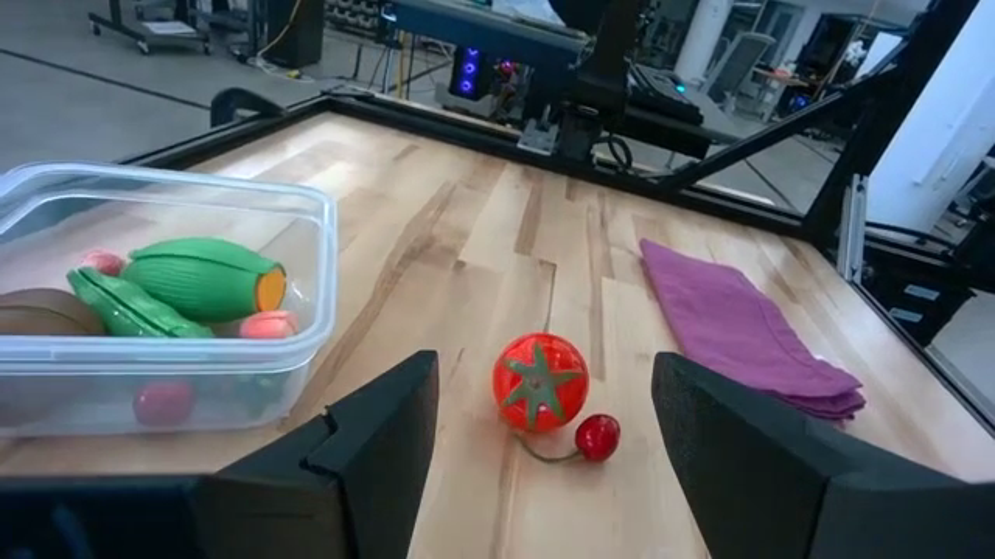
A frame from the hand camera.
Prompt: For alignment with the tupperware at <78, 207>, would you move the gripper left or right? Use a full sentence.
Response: To center on the tupperware at <78, 207>, the arm must translate left.

